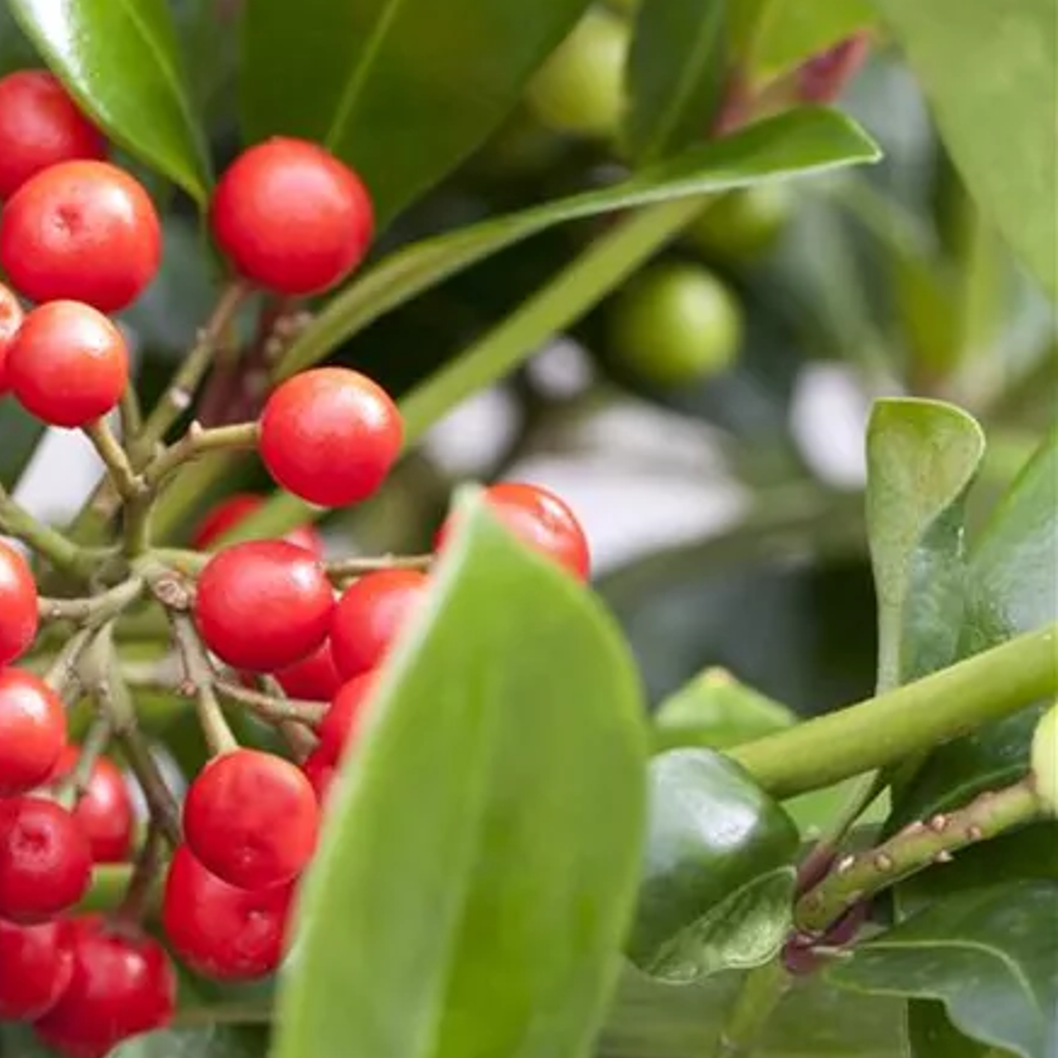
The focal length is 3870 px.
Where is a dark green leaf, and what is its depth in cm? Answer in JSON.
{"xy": [645, 187], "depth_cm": 21.1}
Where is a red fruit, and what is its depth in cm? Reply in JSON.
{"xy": [81, 236], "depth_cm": 19.8}
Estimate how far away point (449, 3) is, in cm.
21.7
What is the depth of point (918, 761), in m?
0.188
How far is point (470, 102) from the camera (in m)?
0.222
